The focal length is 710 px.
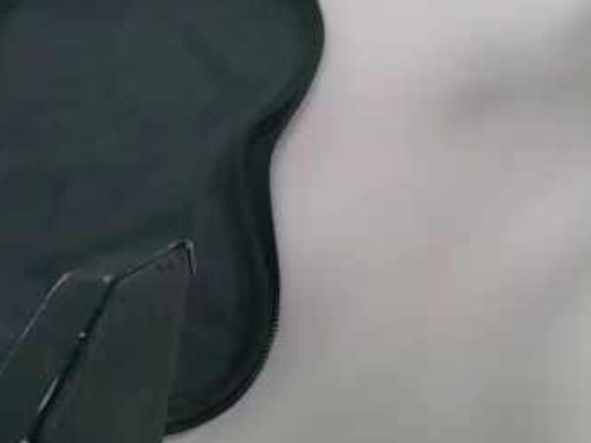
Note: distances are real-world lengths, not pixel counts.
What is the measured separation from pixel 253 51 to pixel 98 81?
0.06 m

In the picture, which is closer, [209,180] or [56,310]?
[56,310]

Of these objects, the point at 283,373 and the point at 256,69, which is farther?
the point at 256,69

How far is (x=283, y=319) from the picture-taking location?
0.22m

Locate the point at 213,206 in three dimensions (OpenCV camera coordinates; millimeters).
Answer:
(-27, -5, 245)

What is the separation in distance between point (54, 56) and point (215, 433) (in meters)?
0.18

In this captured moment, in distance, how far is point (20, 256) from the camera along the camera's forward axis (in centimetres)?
24.1

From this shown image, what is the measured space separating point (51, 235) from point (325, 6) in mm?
165

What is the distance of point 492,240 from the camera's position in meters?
0.23

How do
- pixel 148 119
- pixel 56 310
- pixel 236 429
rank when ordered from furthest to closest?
pixel 148 119
pixel 236 429
pixel 56 310

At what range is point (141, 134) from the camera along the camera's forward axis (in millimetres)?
273

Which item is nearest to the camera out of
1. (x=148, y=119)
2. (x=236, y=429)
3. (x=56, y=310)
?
(x=56, y=310)

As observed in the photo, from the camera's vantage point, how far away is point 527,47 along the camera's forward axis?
0.941ft

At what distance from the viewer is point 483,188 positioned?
9.55 inches

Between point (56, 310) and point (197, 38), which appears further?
point (197, 38)

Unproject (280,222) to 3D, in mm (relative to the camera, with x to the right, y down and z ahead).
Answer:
(-5, 0, 253)

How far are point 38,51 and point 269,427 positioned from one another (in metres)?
0.20

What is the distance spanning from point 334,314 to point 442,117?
95 mm

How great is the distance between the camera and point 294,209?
255 millimetres

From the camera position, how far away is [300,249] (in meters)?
0.24

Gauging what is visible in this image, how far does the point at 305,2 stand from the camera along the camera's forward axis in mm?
306

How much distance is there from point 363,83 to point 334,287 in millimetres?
103

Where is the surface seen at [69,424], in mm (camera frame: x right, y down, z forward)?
(-20, 18, 66)
